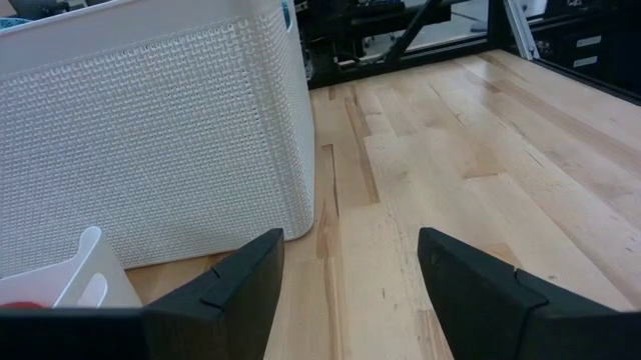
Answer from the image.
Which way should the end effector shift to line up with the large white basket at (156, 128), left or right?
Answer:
left
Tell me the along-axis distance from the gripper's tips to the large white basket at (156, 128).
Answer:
154 mm
